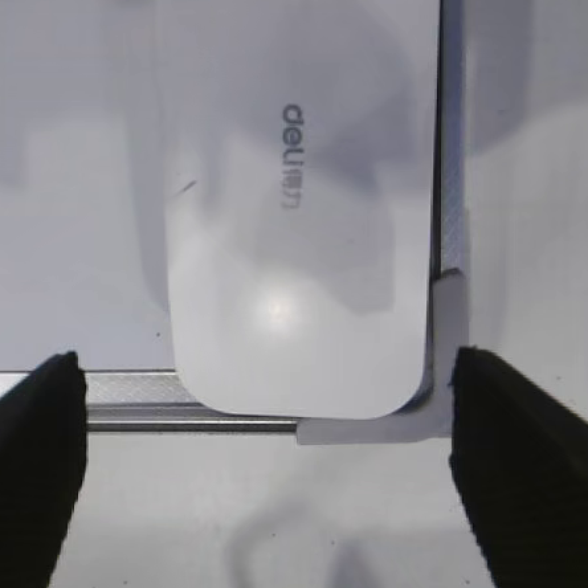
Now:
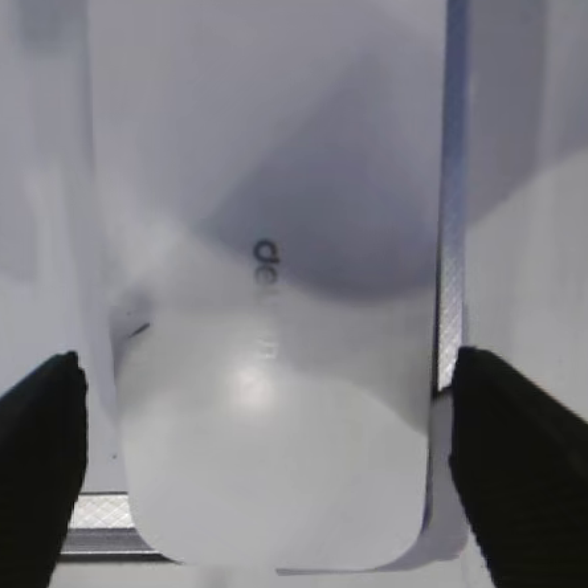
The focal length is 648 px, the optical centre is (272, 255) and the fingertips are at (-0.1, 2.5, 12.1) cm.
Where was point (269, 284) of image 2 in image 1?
[295, 143]
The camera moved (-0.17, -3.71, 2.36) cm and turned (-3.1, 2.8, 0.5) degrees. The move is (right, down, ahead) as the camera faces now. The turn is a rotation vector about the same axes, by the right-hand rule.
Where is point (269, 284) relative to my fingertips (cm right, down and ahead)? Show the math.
Match in image 1: (295, 143)
Lens distortion: small
Without the rotation = (295, 143) rotated by (3.1, -2.8, -0.5) degrees = (262, 107)
Disparity in y = 107 - 284 = -177 px
Pixels from centre = 107 - 255 = -148 px
Depth = (focal length · move down - pixels from centre · move ahead) / disparity = (648 · (-3.71) - (-148) · 2.36) / (-177) = (-2404.08 - (-349.28)) / (-177) = -2054.8 / (-177) = 11.6 cm
Right of the camera = (x - centre x) · depth / focal length = (269 - 272) · 11.6 / 648 = -0.1 cm
Down from the camera = (y - centre y) · depth / focal length = (284 - 255) · 11.6 / 648 = 0.5 cm
Offset = (right, down, depth) - fingertips = (-0.1, 0.5, 11.6) - (-0.1, 2.5, 12.1) = (0.0, -2.0, -0.5) cm
Would the fingertips close on that exact spot? no
